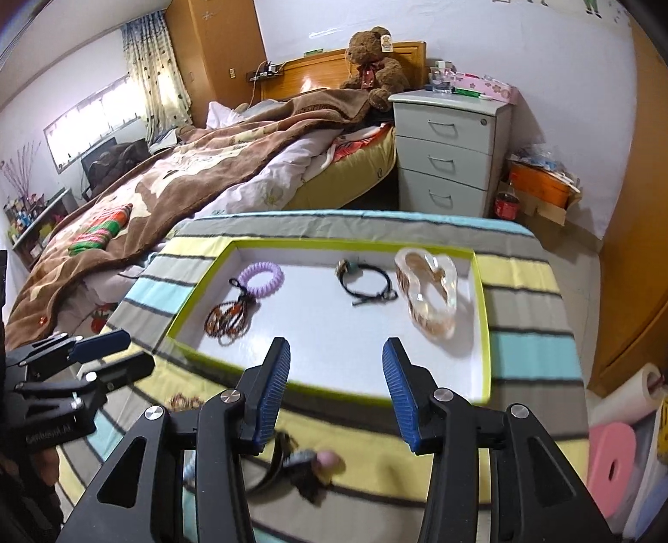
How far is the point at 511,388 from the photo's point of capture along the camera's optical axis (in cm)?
16.1

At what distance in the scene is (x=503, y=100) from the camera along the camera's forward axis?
2.374ft

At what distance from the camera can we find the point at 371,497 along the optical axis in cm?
12.8

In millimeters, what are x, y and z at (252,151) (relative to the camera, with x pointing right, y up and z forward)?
(-306, 453, 888)

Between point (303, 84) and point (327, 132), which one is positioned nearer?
point (327, 132)

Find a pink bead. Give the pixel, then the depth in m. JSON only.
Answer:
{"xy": [327, 461], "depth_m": 0.143}

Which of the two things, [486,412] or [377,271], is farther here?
[377,271]

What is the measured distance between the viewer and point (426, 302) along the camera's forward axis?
0.191 m

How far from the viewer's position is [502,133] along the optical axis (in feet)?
2.448

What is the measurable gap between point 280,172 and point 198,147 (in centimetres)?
101.9

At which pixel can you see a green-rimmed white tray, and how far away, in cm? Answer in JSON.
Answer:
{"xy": [482, 333], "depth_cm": 17.9}

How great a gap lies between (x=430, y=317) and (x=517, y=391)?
0.328 feet

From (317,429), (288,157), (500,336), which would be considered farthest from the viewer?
(288,157)

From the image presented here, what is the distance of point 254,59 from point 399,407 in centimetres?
245.3

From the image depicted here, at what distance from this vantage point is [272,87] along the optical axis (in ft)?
5.579

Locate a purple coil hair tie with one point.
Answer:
[262,274]

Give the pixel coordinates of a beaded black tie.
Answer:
(227, 318)

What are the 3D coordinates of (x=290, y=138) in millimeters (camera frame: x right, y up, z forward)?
(-138, 426, 766)

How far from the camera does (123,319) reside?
0.285 metres

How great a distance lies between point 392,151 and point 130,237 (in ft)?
3.154

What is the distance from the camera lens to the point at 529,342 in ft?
0.603
